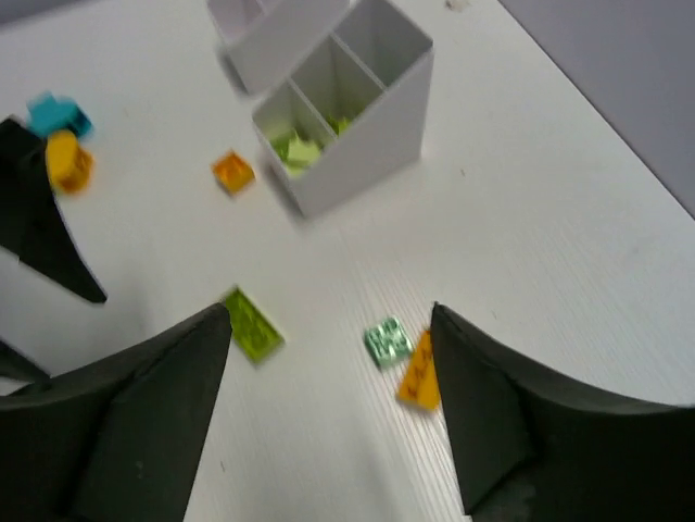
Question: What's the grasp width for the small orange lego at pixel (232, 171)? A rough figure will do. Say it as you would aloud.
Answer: Three centimetres.

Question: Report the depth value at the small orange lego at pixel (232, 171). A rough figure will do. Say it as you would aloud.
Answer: Forty-four centimetres.

